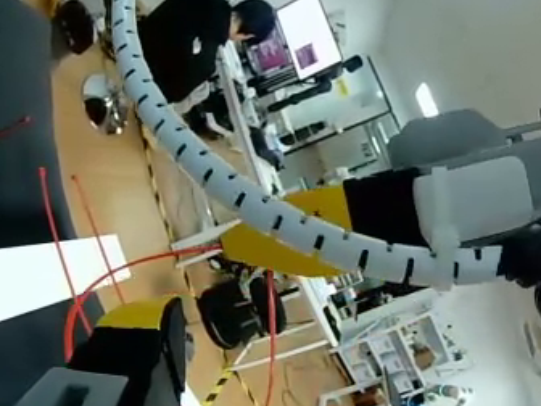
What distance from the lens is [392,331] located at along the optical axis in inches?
161.79

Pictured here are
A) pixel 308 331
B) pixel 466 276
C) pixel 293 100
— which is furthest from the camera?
pixel 308 331

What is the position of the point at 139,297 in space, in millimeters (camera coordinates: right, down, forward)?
(-706, 489, 1635)

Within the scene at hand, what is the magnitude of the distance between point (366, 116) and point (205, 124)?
108.69 inches

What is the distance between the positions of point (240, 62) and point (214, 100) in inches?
35.06

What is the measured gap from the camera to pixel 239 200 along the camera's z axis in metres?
0.08

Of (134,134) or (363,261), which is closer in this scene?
(363,261)

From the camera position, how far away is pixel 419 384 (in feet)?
13.25

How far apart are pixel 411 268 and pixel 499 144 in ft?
0.18

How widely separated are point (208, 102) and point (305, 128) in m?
2.35

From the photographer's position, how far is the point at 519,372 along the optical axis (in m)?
3.78

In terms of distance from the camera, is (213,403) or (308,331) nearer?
(213,403)

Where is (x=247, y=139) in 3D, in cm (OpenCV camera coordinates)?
(-13.9, -35.4, 191.7)

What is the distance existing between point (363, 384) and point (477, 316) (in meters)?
2.29

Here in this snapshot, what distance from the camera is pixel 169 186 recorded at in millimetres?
2385

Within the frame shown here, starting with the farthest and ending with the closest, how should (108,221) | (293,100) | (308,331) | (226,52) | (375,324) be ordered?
(375,324) → (308,331) → (293,100) → (226,52) → (108,221)

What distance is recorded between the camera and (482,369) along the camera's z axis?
3967 millimetres

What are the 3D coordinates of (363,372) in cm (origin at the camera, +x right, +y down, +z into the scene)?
(109.8, 238.3, 417.7)

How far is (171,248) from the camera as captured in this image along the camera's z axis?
2.12m

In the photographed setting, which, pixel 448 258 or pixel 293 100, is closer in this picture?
pixel 448 258

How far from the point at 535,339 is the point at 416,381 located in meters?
1.76

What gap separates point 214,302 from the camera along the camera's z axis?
163.9cm

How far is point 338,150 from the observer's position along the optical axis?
5.02 metres
